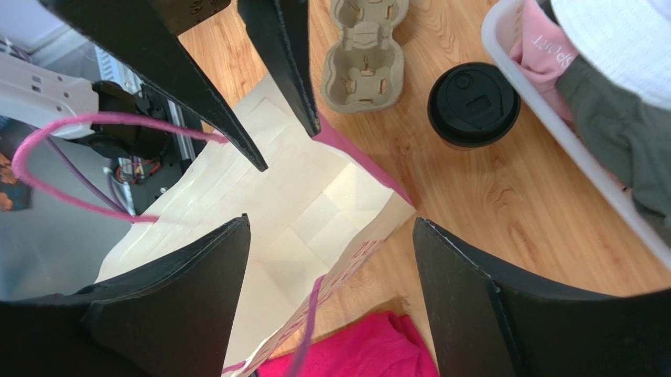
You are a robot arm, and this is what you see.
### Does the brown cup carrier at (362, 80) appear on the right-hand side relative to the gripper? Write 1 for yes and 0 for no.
1

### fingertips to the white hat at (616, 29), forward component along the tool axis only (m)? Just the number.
0.193

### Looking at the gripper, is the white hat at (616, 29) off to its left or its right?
right

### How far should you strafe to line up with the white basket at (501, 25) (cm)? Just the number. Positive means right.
17.3

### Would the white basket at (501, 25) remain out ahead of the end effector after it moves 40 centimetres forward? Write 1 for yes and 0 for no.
0

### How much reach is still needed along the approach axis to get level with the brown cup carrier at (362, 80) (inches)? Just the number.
13.3

